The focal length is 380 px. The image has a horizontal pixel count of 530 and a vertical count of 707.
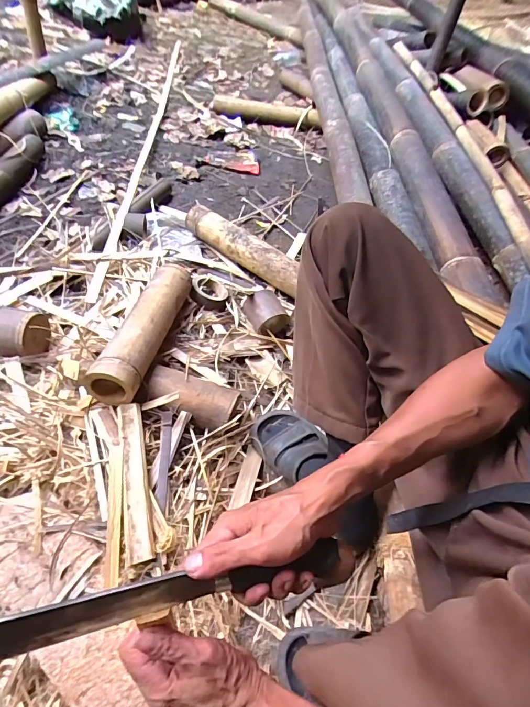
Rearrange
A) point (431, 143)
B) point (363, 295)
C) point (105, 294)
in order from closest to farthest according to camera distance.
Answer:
1. point (363, 295)
2. point (105, 294)
3. point (431, 143)

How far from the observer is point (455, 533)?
1.295 ft

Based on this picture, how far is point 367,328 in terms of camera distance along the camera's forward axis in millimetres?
450

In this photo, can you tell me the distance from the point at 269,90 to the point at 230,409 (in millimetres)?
1673

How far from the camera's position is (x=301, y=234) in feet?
3.429

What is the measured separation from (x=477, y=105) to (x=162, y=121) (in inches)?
43.32

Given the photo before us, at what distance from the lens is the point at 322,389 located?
0.522m

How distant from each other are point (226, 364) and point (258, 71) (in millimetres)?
1728

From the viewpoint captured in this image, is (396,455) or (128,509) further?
(128,509)

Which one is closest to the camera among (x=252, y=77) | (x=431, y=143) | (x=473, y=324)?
(x=473, y=324)

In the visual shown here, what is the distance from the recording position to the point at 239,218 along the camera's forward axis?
3.526ft

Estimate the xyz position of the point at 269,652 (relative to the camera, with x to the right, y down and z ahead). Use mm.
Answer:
(6, 400, 508)

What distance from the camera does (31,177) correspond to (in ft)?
3.456

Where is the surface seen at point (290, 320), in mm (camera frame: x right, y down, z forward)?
(55, -71, 828)

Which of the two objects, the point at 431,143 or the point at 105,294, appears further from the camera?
the point at 431,143

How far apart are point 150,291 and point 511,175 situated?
1155 mm

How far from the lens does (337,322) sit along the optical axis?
47.8 cm

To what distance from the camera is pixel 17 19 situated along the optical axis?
1629 millimetres

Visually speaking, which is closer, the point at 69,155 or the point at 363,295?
the point at 363,295

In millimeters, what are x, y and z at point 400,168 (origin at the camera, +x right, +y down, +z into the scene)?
(370, -503, 1036)

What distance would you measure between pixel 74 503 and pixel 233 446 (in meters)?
0.251

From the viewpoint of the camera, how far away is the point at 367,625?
53.2cm

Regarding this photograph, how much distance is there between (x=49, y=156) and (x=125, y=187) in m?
0.275
